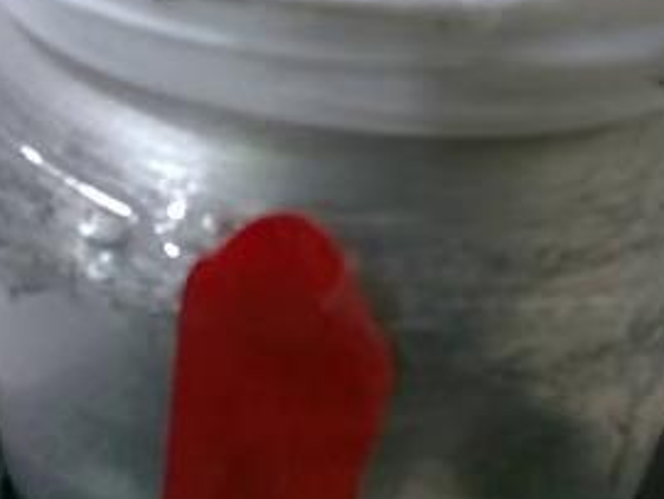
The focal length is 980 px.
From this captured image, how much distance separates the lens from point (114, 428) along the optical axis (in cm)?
5.4

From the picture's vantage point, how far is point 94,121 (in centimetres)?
5.3

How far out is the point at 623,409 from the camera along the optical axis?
6.0 centimetres

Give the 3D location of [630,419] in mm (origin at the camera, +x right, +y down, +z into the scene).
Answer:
(17, 10, 61)

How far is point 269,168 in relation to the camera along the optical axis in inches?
2.07

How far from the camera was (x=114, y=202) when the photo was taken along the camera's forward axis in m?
0.05

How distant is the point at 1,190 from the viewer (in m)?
0.06

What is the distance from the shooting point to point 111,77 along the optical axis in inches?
2.07

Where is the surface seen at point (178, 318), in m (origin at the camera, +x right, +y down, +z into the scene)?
(-0.009, 0.004, 0.053)

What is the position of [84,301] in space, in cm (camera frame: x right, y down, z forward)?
(-1.4, 0.3, 5.3)

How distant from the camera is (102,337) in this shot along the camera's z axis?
2.11 inches

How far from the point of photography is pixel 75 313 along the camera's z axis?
54 millimetres

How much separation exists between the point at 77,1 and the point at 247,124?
0.038 feet
